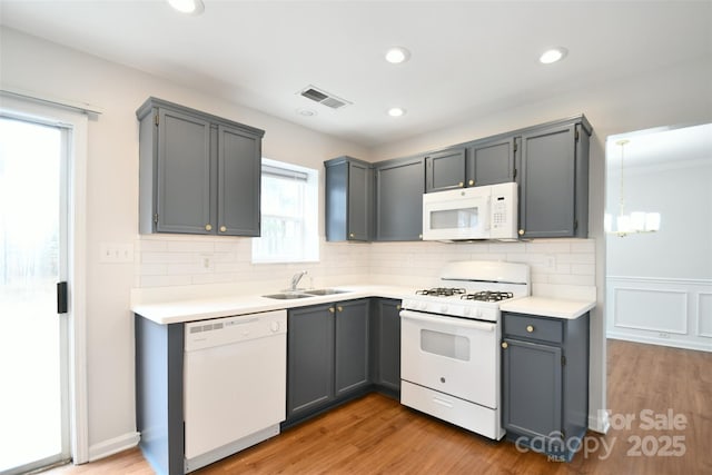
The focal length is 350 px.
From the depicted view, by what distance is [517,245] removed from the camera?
9.90 ft

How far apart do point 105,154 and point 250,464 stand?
2166 mm

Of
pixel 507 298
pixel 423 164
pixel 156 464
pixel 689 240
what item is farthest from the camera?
pixel 689 240

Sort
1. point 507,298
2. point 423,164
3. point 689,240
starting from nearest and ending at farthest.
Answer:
point 507,298
point 423,164
point 689,240

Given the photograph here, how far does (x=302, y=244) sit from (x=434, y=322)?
1.64 meters

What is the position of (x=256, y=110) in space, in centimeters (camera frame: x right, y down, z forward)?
(-87, -111, 310)

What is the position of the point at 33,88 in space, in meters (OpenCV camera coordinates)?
(-1.85, -0.86, 2.03)

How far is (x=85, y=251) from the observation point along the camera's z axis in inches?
85.8

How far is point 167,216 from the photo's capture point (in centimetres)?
228

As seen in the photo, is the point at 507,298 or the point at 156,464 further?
the point at 507,298

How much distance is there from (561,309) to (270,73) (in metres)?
2.49

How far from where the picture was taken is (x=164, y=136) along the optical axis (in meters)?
2.26

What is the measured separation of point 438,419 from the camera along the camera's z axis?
273 cm

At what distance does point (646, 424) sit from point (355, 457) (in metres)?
2.24

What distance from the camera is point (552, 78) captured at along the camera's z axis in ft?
8.28

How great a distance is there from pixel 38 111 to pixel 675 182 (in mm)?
6873

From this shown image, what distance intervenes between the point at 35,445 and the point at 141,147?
193cm

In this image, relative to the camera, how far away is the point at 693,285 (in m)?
4.71

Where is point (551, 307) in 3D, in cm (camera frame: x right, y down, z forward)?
(128, 46, 231)

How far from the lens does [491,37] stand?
204 centimetres

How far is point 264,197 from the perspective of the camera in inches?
133

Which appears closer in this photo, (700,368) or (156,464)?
(156,464)

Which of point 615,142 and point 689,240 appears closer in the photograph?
point 615,142
